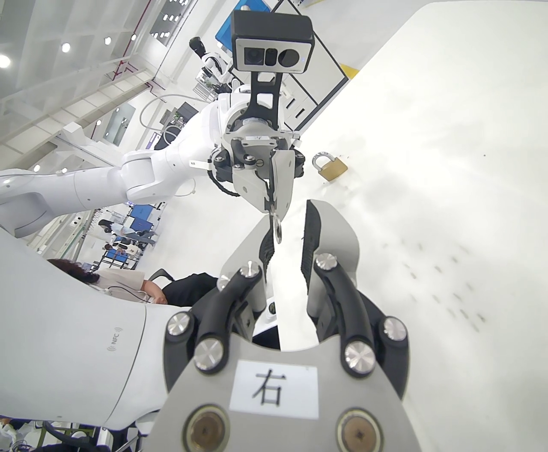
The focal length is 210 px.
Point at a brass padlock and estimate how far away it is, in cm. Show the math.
Location: (334, 168)
Endpoints: (319, 173), (335, 158)
Span in pixels = sqrt((335 - 319)^2 + (173 - 158)^2) = 22 px
Actual span: about 3.8 cm
Distance from the camera = focal length * actual span / span in pixels = 210 * 3.8 / 22 = 36.3 cm
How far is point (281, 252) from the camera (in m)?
0.403
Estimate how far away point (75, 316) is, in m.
0.303
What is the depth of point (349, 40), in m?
2.421
